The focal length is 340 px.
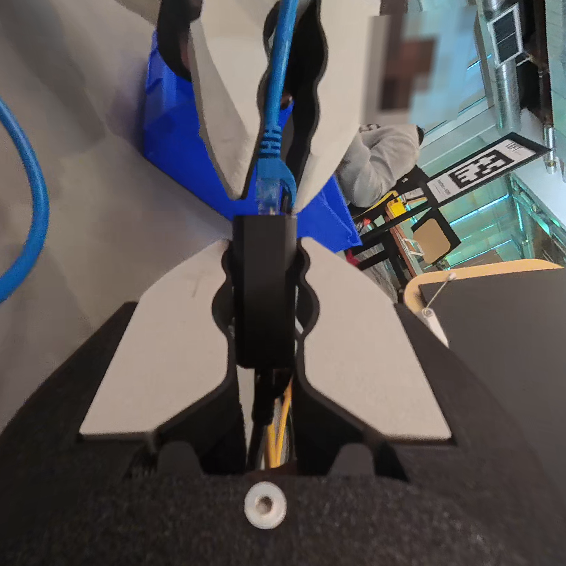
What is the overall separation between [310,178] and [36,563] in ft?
0.371

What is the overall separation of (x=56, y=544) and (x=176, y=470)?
0.017m

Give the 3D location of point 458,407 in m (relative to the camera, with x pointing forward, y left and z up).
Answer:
(0.070, -0.035, -0.024)

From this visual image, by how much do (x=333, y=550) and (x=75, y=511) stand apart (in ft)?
0.119

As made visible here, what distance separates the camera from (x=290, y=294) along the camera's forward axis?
4.39 inches

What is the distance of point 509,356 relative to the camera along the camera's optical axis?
0.418 metres

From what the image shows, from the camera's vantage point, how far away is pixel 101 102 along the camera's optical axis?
11.36 inches

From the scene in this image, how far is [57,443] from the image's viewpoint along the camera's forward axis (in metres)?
0.060

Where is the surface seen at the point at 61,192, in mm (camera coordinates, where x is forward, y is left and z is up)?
(212, 144, 59)

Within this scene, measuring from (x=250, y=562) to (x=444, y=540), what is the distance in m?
0.026

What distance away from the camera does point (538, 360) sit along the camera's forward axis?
41.5cm

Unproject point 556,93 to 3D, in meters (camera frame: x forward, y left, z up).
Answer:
(3.916, -3.100, 2.173)

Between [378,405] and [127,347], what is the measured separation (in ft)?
0.187

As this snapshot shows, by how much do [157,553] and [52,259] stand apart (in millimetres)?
190

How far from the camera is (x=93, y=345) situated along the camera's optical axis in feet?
0.258

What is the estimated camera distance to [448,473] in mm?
60

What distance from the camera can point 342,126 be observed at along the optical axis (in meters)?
0.122

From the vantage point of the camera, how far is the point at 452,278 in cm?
48.6
